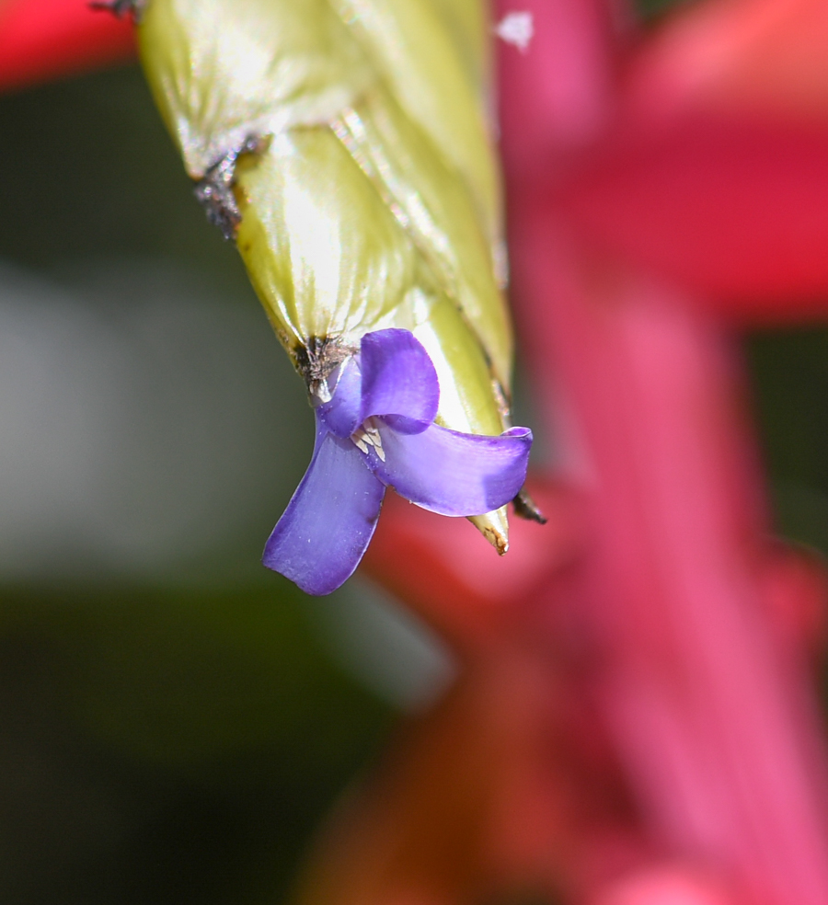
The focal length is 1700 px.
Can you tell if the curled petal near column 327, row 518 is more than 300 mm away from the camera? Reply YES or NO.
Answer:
NO
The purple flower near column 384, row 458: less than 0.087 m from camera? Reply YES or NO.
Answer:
NO
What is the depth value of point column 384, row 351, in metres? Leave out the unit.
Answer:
0.14
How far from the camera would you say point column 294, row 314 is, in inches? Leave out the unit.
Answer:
6
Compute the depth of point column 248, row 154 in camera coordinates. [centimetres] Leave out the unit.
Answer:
15
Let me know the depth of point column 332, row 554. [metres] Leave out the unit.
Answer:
0.15
